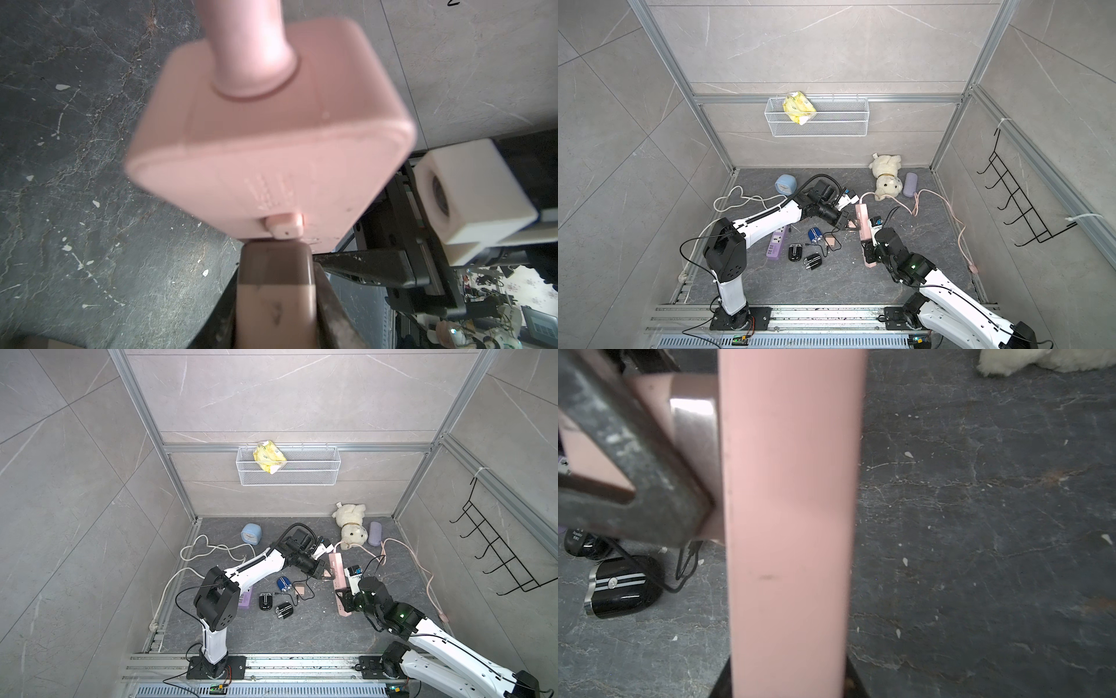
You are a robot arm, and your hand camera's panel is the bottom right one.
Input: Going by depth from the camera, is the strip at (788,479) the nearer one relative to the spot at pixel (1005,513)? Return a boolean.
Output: True
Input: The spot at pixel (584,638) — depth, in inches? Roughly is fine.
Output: 9
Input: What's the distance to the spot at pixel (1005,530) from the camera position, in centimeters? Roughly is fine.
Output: 25
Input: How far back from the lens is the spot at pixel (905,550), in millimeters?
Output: 248
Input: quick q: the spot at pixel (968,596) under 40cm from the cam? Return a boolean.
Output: True
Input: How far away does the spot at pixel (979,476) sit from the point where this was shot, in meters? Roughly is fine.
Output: 0.27
